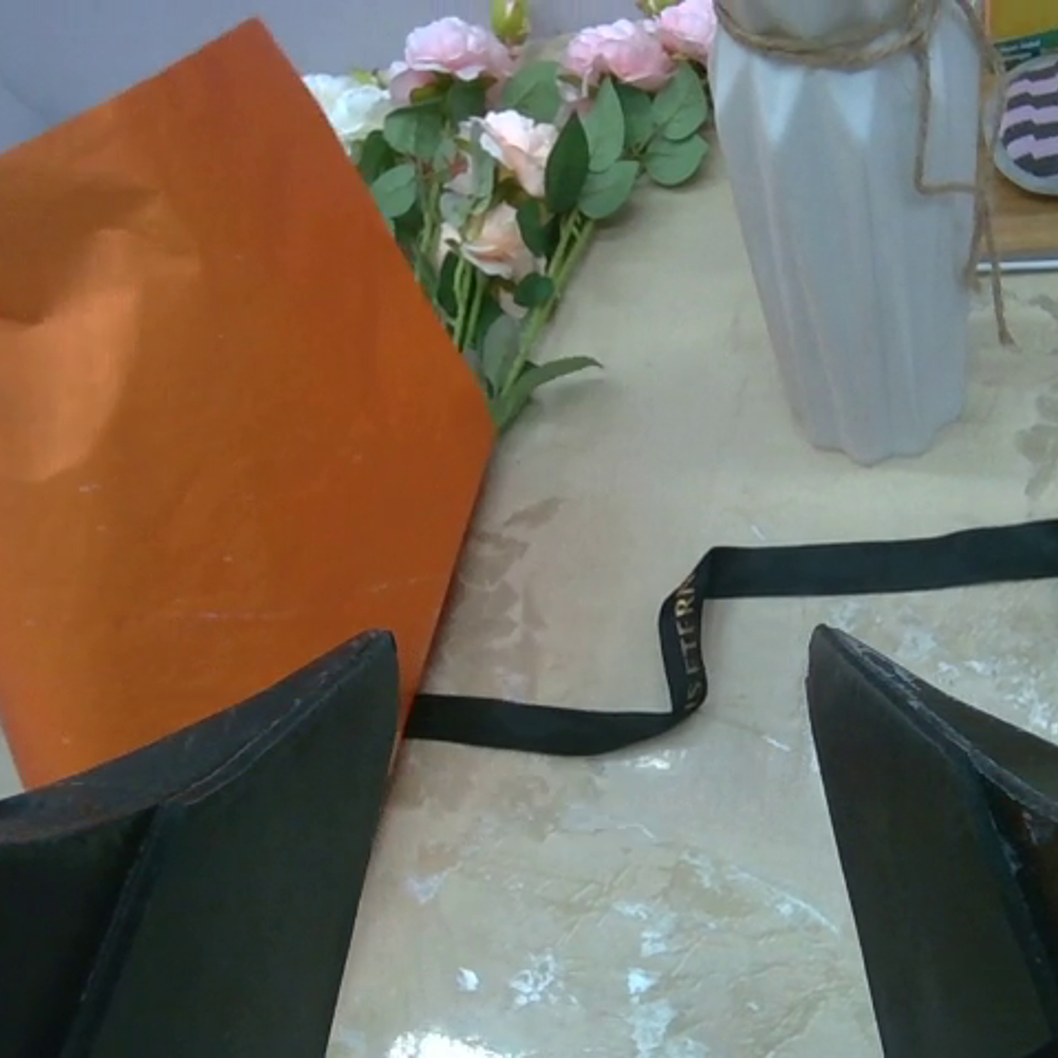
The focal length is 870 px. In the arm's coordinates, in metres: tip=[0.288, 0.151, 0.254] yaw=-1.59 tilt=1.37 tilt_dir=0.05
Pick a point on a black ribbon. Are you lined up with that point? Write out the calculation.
Black ribbon: at (1039, 549)
Spot straight below the gripper: (813, 842)
Offset right in the picture ≈ 0.107 m
Offset up in the picture ≈ 0.110 m
Picture right, in the arm's axes = (cos(yaw), sin(yaw)) = (cos(-1.59), sin(-1.59)) = (-0.019, -1.000)
Picture up, in the arm's axes = (-sin(yaw), cos(yaw)) = (1.000, -0.019)
Move = offset right × picture right + offset up × picture up = 0.107 × (-0.019, -1.000) + 0.110 × (1.000, -0.019) = (0.108, -0.109) m
New position = tip + move = (0.288, 0.151) + (0.108, -0.109) = (0.396, 0.042) m
Distance to move = √(0.108² + (-0.109)²) = 0.153 m
Lined up (within 0.02 m)? 0.153 ≥ 0.02, so no
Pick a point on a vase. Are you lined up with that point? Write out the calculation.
Vase: at (858, 254)
Spot straight below the gripper: (813, 842)
Offset right in the picture ≈ 0.055 m
Offset up in the picture ≈ 0.156 m
Picture right, in the arm's axes = (cos(yaw), sin(yaw)) = (cos(-1.59), sin(-1.59)) = (-0.019, -1.000)
Picture up, in the arm's axes = (-sin(yaw), cos(yaw)) = (1.000, -0.019)
Move = offset right × picture right + offset up × picture up = 0.055 × (-0.019, -1.000) + 0.156 × (1.000, -0.019) = (0.155, -0.058) m
New position = tip + move = (0.288, 0.151) + (0.155, -0.058) = (0.443, 0.093) m
Distance to move = √(0.155² + (-0.058)²) = 0.165 m
Lined up (within 0.02 m)? 0.165 ≥ 0.02, so no
